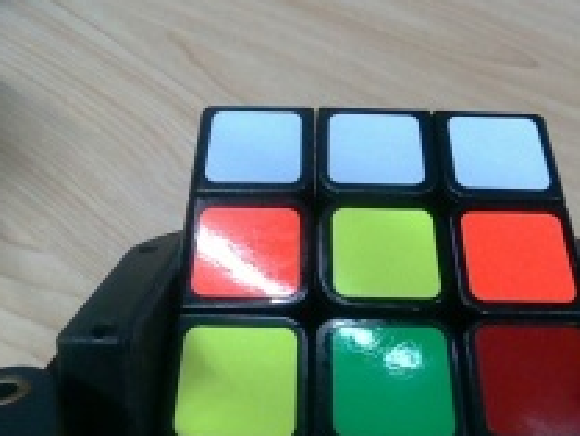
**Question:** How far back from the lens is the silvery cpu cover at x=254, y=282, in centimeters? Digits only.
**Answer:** silvery cpu cover not visible

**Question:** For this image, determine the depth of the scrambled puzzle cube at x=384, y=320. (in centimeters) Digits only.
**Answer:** 7.0

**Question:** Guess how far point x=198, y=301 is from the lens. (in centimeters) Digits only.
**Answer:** 7.1

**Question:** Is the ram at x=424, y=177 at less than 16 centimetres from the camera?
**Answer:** no ram in this image

